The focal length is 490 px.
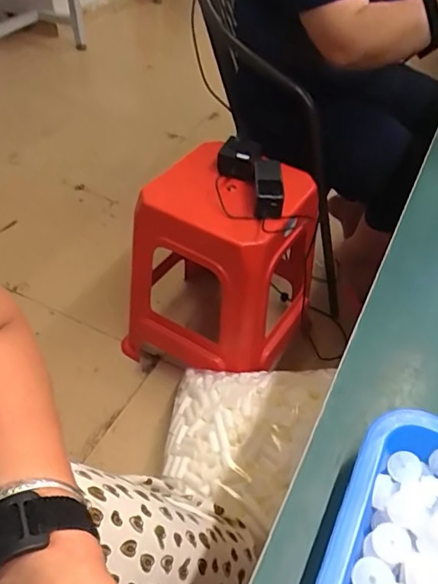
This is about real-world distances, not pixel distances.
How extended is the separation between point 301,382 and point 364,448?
0.682 metres

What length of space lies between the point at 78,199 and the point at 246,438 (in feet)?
4.342

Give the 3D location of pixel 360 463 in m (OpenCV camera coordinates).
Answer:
(0.088, 0.106, 0.298)

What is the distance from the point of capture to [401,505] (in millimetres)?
289

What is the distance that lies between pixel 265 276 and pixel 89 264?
1.151 meters

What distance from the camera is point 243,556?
24.00 inches

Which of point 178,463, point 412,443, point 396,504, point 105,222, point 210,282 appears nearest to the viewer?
point 396,504

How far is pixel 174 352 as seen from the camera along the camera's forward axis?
119.5 cm

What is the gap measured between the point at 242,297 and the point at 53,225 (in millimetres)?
1326

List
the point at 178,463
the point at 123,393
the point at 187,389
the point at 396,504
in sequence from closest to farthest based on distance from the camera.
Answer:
the point at 396,504 → the point at 178,463 → the point at 187,389 → the point at 123,393

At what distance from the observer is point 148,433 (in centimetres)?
117.0

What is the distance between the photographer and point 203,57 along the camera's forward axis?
1.272 meters

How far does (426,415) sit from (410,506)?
0.064 m

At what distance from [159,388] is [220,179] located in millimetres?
539

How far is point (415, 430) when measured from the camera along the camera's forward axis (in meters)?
0.323

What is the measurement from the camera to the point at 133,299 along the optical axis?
119.2 centimetres

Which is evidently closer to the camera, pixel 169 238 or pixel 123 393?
pixel 169 238

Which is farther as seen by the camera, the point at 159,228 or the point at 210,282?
the point at 210,282

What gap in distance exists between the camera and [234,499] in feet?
2.777

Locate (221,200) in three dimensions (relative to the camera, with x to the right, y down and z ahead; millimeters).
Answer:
(6, -189, 1034)

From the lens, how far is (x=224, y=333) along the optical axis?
1.116 m

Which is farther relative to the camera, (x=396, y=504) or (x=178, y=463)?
(x=178, y=463)

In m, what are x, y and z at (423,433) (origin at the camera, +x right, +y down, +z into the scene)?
(0.136, 0.095, 0.322)
